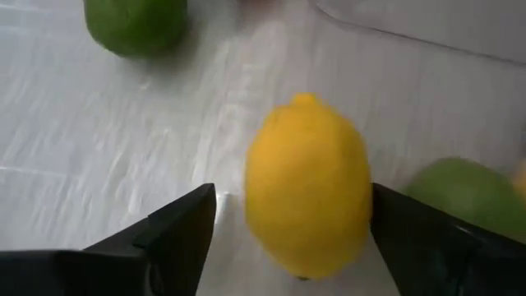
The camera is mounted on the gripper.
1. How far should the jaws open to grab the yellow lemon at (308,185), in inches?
1.8 in.
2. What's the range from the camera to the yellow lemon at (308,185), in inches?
3.2 in.
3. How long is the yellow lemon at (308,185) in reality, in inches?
2.7 in.
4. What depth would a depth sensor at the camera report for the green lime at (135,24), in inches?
4.8 in.
